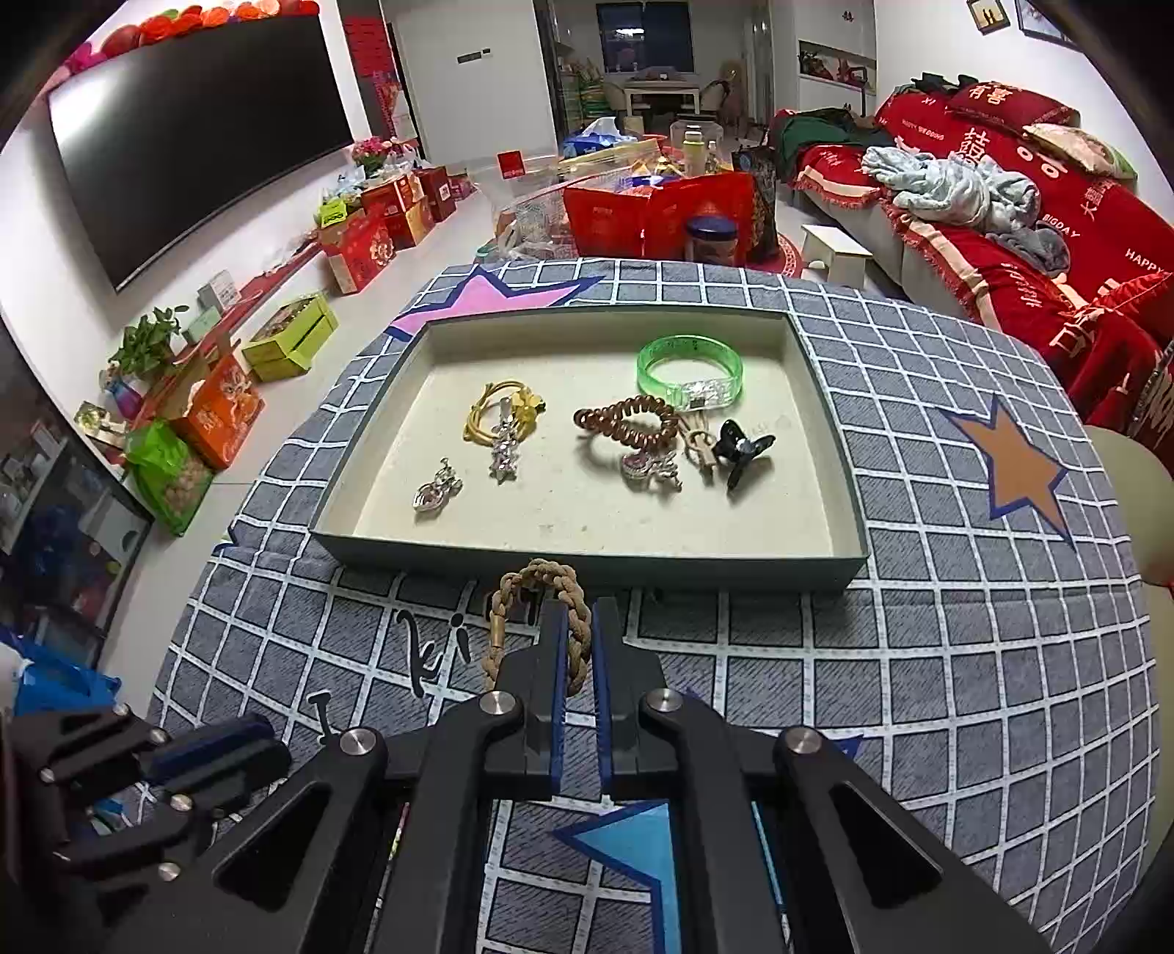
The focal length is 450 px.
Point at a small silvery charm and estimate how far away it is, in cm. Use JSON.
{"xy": [446, 485], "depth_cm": 26.5}
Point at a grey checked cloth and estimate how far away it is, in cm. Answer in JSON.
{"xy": [947, 657], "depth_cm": 16.4}
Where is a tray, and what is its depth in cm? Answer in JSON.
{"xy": [792, 528], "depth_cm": 22.3}
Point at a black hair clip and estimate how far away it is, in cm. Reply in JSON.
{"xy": [735, 448], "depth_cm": 23.6}
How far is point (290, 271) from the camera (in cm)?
152.0
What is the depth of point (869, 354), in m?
0.308
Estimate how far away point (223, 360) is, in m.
1.133
